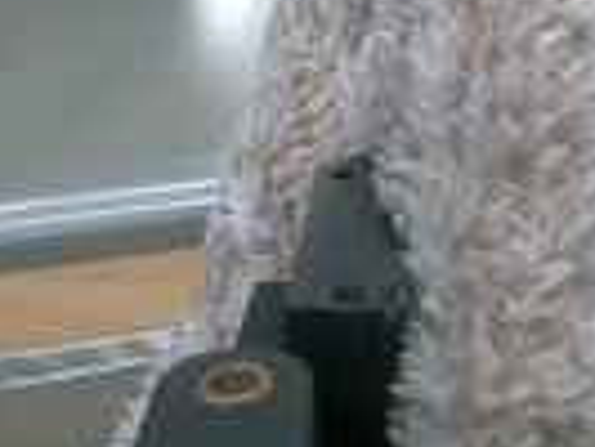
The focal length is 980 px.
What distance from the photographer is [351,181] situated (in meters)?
0.095

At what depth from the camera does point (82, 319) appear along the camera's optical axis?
49.0cm

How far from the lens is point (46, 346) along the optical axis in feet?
1.555

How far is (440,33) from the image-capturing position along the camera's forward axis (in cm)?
8.6

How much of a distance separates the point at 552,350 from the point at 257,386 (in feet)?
0.075

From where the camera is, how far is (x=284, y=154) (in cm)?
11.0

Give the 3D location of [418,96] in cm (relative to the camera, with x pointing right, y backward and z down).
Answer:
(1.1, -8.6, -1.1)

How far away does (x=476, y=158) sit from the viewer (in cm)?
8.1

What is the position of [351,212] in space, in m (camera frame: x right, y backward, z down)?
(0.005, -0.089, -0.001)

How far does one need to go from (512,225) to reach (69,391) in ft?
1.268

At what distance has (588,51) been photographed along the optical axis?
0.258 ft

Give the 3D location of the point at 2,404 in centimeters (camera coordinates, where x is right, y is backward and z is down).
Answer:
(-12.3, -43.8, 7.6)

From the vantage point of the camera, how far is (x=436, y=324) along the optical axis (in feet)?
0.256

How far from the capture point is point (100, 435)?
0.409 metres

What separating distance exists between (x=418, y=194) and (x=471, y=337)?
1.4 cm
